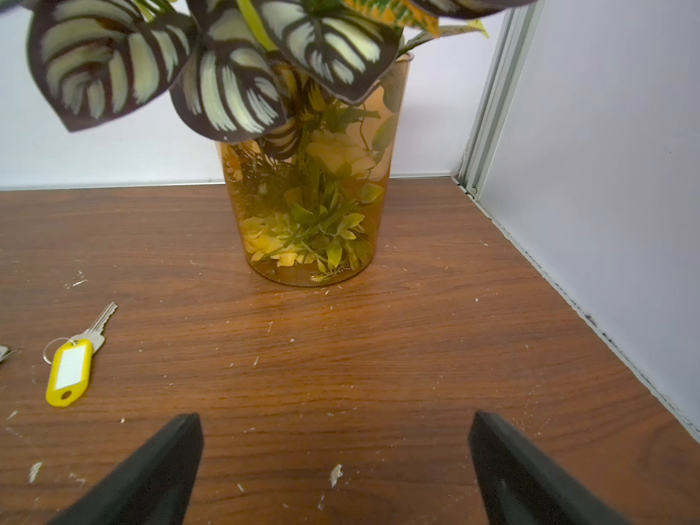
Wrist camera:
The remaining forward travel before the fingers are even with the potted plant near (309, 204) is 16.9 centimetres.
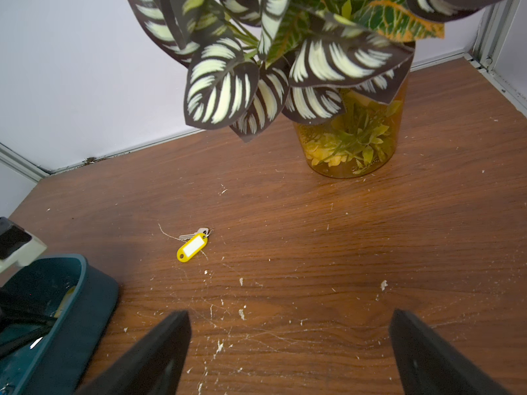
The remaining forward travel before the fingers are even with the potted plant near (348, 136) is 21.2 centimetres.
